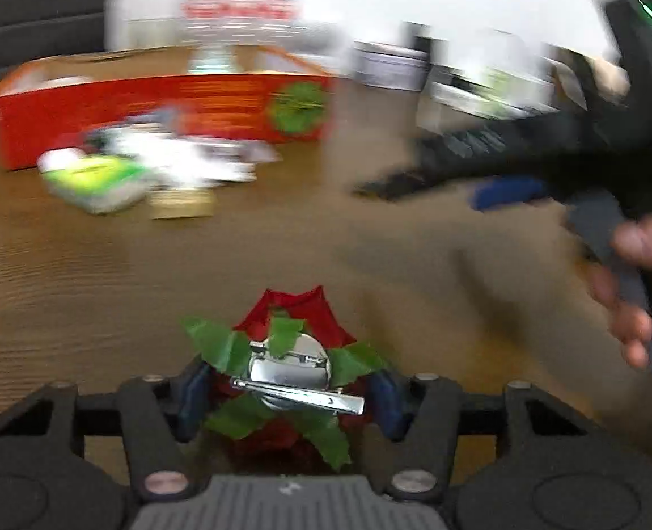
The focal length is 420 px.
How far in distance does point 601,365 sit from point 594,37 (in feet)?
4.204

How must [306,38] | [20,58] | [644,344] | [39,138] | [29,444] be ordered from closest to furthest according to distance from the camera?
1. [29,444]
2. [644,344]
3. [39,138]
4. [20,58]
5. [306,38]

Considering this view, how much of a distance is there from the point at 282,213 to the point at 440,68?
0.645 meters

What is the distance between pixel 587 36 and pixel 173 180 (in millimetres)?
1306

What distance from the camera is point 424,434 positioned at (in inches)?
3.03

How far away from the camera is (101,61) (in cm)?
45.2

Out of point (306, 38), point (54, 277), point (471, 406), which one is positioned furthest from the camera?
point (306, 38)

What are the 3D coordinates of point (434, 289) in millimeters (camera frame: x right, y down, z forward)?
(63, 14, 243)

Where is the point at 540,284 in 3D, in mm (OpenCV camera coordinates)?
(147, 14, 265)

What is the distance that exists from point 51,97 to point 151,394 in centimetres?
31.3

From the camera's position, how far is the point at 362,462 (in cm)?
14.5

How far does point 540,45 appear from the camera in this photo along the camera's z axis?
92.6 centimetres

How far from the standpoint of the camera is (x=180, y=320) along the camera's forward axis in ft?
0.627

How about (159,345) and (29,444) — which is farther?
(159,345)

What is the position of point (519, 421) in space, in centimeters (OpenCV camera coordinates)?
(4.1, 3.3, 7.8)

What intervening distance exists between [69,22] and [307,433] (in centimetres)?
59.8

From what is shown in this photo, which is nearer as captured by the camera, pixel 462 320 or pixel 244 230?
pixel 462 320

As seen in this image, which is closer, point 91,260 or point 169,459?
point 169,459

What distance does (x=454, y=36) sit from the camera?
2.702 feet

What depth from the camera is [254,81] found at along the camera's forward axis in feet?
1.166

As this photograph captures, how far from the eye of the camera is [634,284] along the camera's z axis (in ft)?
0.532

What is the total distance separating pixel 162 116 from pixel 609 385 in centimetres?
36.4

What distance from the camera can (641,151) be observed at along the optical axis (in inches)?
5.48
